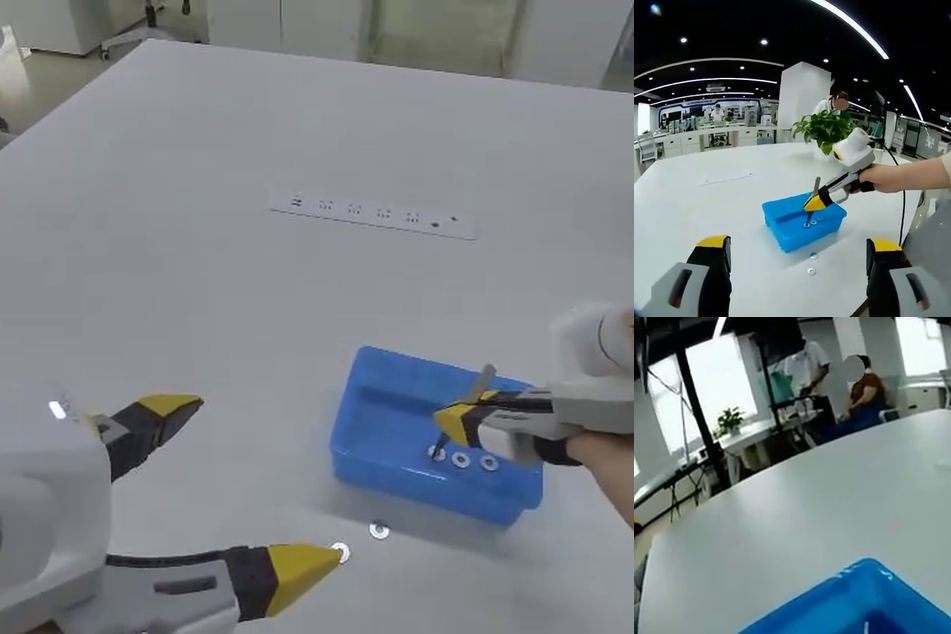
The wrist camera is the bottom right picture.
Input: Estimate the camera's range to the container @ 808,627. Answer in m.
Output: 0.165 metres
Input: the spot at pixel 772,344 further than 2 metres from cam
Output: no
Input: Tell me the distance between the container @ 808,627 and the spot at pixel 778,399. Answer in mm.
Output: 1833 millimetres
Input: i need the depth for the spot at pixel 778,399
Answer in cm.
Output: 186.7 centimetres
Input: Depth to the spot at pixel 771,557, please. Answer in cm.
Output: 32.7 centimetres
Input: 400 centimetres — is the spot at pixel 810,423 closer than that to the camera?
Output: yes
